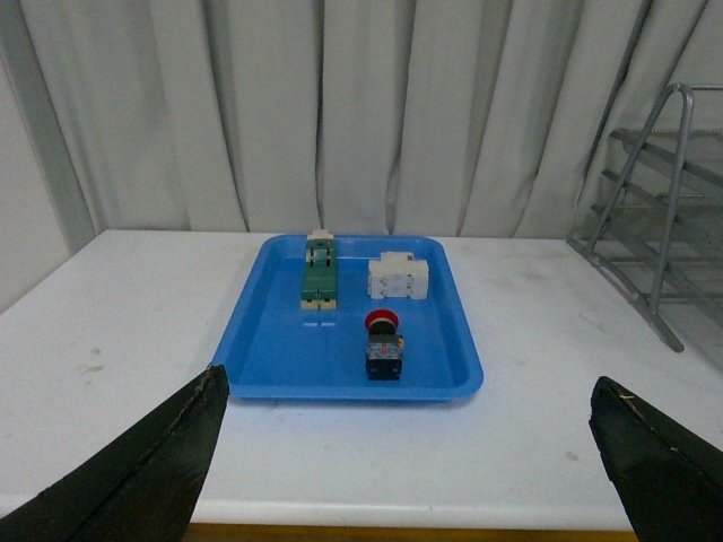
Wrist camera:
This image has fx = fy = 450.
The forward offset of the button at pixel (x=386, y=346) from the gripper's fingertips along the tool axis is 28 cm.
